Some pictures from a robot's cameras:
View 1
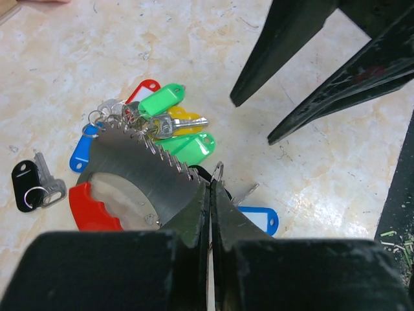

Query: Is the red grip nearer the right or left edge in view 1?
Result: left
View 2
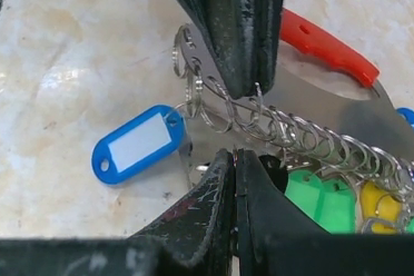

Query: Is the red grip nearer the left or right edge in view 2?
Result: right
